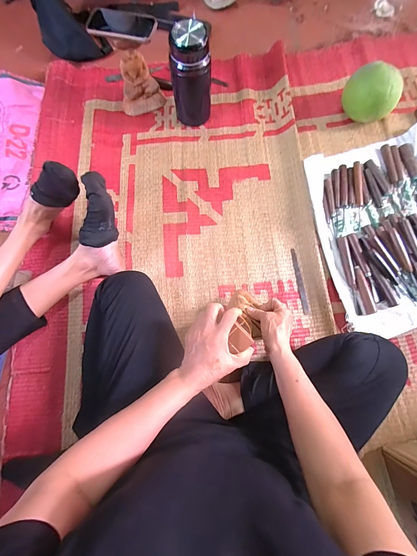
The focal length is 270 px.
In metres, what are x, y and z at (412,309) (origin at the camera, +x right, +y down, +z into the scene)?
(0.469, 0.072, 0.616)

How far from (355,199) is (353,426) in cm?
51.9

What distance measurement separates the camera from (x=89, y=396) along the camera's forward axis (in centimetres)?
49.3

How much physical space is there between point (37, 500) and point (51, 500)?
1.4 centimetres

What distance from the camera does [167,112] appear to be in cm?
76.2

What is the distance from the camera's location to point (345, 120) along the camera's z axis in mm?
739

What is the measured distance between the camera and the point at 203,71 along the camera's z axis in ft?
2.027

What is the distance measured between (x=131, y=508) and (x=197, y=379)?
20.0 cm

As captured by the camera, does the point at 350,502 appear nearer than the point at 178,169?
Yes

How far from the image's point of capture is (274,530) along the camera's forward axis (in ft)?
0.700

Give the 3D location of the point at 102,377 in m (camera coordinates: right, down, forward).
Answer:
(-0.184, 0.171, 0.462)

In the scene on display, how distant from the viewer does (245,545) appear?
200mm

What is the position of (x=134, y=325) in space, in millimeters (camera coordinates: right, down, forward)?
(-133, 86, 481)

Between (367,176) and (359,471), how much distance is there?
2.138ft

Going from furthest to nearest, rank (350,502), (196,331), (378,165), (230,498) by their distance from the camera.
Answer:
(378,165) → (196,331) → (350,502) → (230,498)

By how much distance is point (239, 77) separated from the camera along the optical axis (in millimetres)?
772

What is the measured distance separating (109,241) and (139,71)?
1.555 ft

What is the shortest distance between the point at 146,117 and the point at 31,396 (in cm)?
76.2

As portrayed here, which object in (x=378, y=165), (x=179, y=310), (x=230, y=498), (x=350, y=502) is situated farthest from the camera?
(x=378, y=165)

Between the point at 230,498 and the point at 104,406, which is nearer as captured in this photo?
the point at 230,498

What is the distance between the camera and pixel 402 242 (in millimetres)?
635

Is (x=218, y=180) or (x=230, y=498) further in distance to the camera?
(x=218, y=180)

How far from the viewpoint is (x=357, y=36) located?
801 mm
